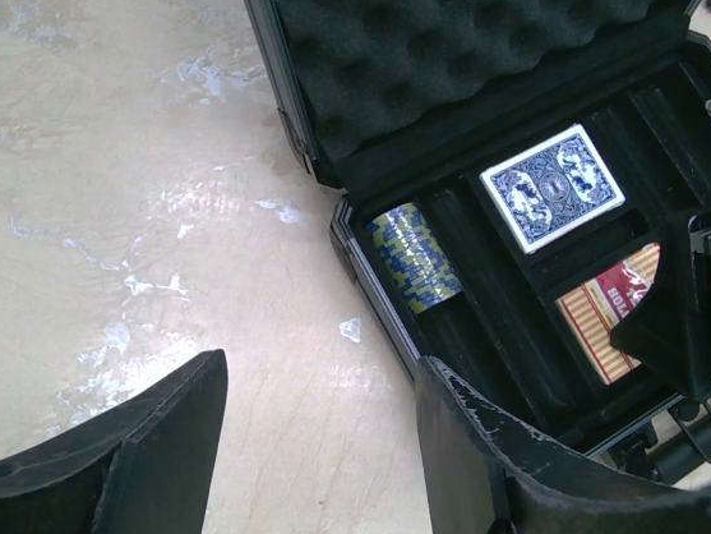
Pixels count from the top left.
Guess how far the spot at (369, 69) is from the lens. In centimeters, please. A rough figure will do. Approx. 33 centimeters
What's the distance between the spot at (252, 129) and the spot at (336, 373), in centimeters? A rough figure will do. Approx. 19 centimeters
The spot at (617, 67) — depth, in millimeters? Approx. 392 millimeters
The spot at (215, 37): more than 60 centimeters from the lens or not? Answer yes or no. No
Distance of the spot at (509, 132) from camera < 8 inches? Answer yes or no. No
